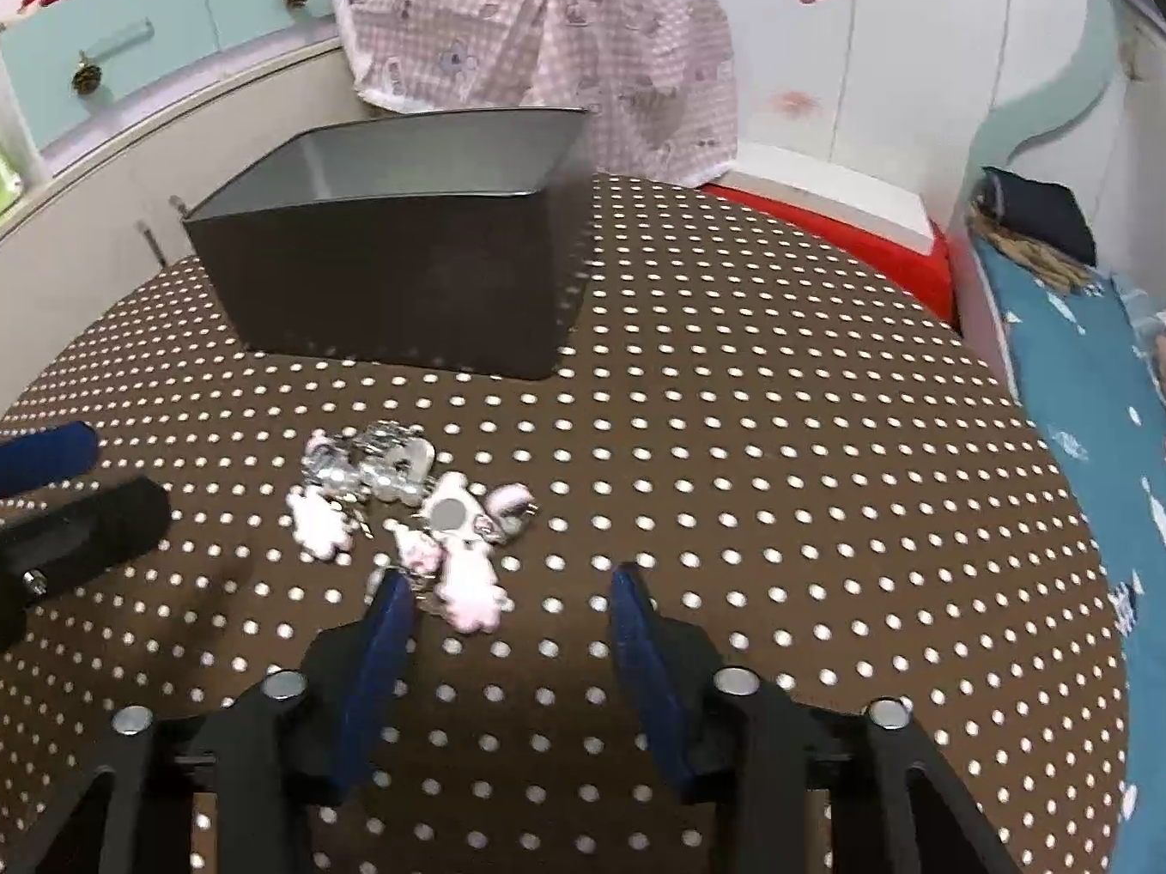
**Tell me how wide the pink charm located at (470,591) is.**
1.6 cm

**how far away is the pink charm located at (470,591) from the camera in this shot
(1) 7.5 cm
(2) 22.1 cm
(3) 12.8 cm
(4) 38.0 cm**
3

